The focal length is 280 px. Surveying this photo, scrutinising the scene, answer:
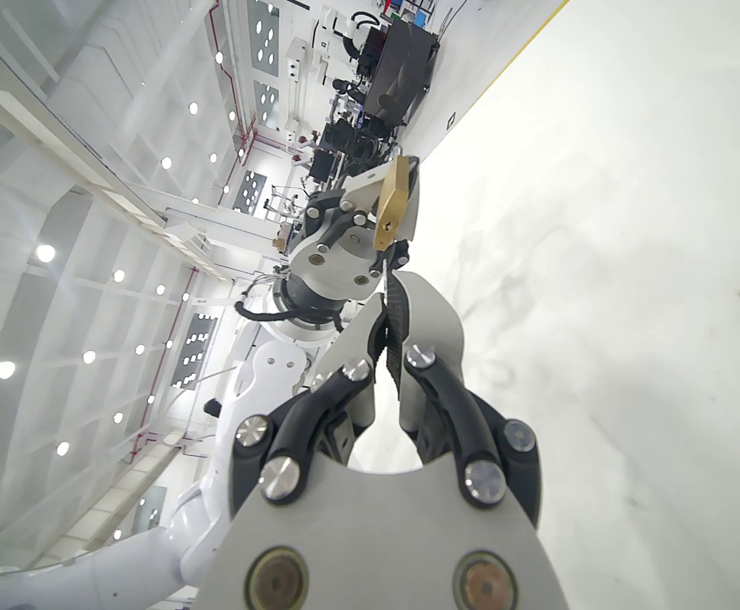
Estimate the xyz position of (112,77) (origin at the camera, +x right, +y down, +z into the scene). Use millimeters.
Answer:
(-2696, -2230, 2572)

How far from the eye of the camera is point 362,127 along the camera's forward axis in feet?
12.918

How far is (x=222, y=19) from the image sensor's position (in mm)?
3922

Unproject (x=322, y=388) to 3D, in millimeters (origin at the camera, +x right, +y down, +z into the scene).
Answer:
(-14, 29, 81)

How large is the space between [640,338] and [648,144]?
12.4 cm

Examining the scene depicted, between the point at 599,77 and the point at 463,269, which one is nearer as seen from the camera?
the point at 599,77

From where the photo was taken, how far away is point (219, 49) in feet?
13.682

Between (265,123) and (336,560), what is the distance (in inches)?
278.34

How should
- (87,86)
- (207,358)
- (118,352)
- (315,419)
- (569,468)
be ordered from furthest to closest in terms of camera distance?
(207,358), (118,352), (87,86), (569,468), (315,419)

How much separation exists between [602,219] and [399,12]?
560.8 centimetres

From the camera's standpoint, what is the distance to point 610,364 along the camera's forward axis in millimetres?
154

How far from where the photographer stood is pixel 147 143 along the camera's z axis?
3450mm

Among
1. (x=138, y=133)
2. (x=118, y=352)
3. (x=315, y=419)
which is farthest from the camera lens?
(x=118, y=352)

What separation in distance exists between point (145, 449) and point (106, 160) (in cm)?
496.3

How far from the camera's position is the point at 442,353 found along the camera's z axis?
0.093 m

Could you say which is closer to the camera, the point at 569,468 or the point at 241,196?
the point at 569,468

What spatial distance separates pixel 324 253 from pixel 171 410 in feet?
21.697

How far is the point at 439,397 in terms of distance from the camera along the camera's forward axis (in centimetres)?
7.3

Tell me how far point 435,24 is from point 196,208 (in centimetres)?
422.7

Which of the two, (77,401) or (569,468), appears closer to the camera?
(569,468)

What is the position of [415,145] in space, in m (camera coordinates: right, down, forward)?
(0.500, -1.550, 2.920)

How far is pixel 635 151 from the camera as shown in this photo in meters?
0.167

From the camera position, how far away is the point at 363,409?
0.278ft
